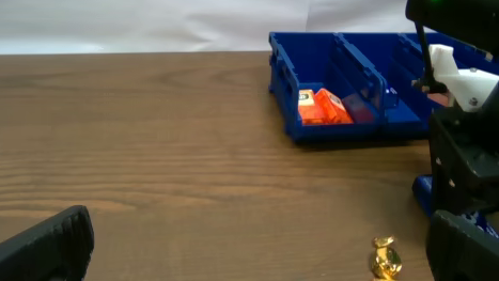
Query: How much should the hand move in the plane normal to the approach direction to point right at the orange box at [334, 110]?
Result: Shift 79 millimetres to the right and 118 millimetres down.
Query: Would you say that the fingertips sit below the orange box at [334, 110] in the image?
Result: Yes.
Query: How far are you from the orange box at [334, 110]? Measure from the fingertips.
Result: About 329 millimetres from the orange box at [334, 110].
